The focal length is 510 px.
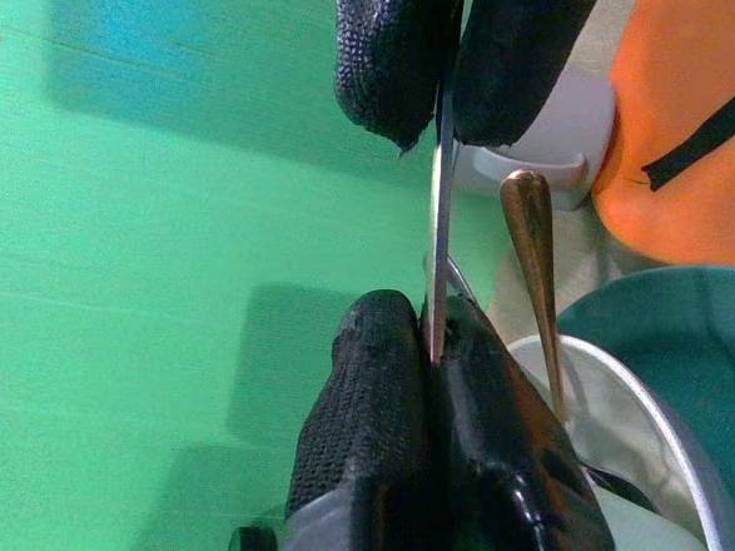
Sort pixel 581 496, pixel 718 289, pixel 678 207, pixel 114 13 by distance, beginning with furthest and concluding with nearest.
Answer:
1. pixel 114 13
2. pixel 678 207
3. pixel 718 289
4. pixel 581 496

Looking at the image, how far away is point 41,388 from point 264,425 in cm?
14.1

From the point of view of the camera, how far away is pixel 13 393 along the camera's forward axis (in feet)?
1.04

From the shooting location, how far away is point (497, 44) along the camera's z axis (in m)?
0.07

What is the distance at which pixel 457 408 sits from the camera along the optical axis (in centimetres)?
6.3

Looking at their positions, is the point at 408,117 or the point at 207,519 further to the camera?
the point at 207,519

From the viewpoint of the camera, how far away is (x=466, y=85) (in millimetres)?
74

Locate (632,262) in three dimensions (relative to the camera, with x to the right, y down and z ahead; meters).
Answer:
(0.134, -0.007, 0.256)

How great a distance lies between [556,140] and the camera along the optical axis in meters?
0.24

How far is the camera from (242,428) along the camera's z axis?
1.172 feet

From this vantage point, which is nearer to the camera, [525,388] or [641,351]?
[525,388]

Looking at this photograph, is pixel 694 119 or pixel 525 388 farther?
pixel 694 119

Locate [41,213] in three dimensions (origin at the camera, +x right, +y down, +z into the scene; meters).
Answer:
(-0.184, -0.035, 0.289)

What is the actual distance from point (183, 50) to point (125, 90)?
1.51 inches

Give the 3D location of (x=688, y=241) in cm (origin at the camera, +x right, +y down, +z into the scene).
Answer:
(13.8, -1.5, 21.7)

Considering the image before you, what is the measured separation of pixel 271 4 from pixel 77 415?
0.28 meters

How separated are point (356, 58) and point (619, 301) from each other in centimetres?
20.3

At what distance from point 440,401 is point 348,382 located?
0.040ft

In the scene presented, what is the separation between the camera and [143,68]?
0.28 meters

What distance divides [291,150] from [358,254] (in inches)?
3.08

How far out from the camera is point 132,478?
1.159ft

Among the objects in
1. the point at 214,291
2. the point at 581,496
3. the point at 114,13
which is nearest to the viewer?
the point at 581,496

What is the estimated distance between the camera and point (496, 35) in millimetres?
67
